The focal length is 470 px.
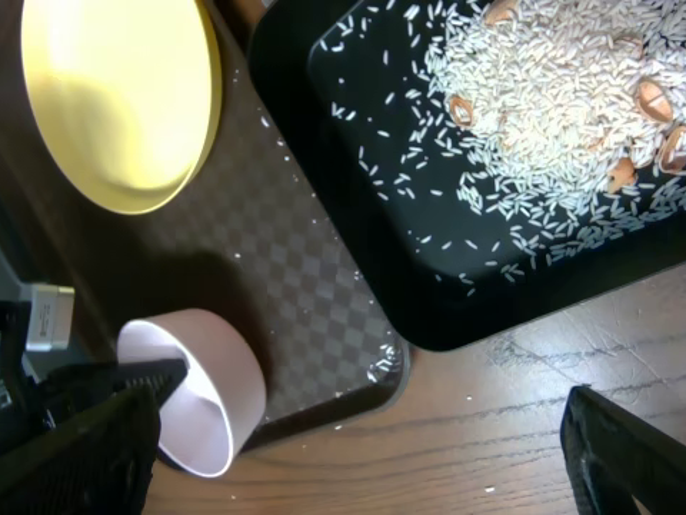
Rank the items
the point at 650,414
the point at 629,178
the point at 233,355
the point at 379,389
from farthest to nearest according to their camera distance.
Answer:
the point at 233,355 > the point at 379,389 > the point at 650,414 > the point at 629,178

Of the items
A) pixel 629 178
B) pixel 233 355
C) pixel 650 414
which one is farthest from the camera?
pixel 233 355

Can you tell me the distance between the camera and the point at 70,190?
1.285 ft

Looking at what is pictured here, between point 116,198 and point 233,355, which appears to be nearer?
point 233,355

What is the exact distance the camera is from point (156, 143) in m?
0.327

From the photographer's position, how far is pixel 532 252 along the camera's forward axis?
22.8 cm

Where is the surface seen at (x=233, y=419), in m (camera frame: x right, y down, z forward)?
(-0.071, 0.106, 0.305)

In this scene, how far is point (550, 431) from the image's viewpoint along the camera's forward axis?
0.824 ft

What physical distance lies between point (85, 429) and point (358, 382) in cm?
23.4

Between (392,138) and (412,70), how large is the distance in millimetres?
35

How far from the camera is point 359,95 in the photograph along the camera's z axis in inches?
9.81

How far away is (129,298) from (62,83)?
0.173 metres

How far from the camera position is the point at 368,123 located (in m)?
0.251

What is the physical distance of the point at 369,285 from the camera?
0.237 m

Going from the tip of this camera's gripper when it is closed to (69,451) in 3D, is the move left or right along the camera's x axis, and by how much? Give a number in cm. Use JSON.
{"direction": "left", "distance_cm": 4.6}

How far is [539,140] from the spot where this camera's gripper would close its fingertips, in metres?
0.170

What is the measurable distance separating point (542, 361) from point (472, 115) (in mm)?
133

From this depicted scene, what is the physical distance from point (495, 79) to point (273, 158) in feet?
0.448

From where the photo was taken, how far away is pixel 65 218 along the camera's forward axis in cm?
40.6

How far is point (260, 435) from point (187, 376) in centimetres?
7.3

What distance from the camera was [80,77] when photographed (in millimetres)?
343

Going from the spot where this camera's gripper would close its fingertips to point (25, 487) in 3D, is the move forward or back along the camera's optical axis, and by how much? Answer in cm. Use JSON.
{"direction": "back", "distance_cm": 2.9}

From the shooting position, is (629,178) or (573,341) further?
(573,341)

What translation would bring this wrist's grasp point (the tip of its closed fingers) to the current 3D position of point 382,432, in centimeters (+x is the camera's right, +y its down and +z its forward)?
(2.4, 8.2, 21.2)

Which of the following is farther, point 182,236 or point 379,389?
point 182,236

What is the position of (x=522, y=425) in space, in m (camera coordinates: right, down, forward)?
(0.101, 0.095, 0.259)

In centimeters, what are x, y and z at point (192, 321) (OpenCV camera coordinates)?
(-10.5, 4.4, 32.6)
